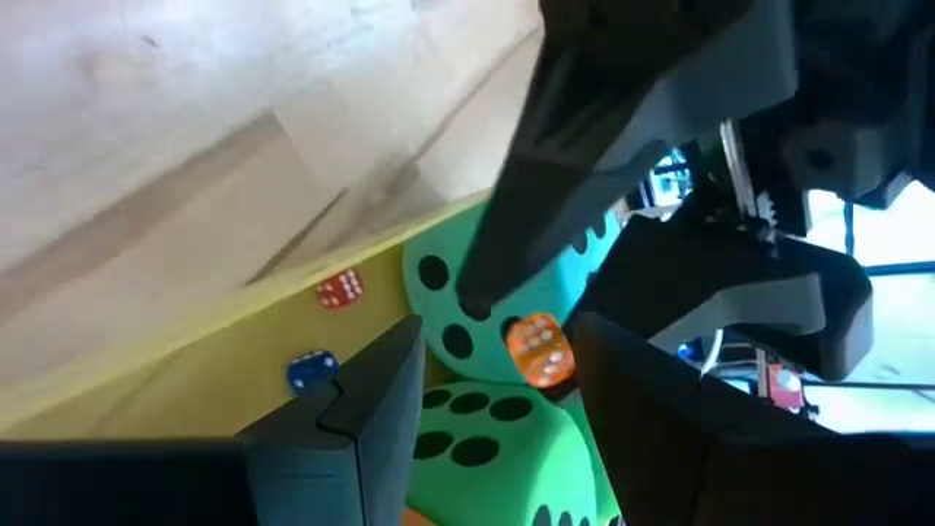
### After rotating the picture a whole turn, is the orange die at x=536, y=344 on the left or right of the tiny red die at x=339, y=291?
right

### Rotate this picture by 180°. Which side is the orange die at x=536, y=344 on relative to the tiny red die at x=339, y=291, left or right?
left

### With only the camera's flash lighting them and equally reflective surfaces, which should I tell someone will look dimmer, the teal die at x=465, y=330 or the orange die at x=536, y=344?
the teal die

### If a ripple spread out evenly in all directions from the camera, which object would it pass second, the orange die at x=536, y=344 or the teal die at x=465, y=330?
the teal die

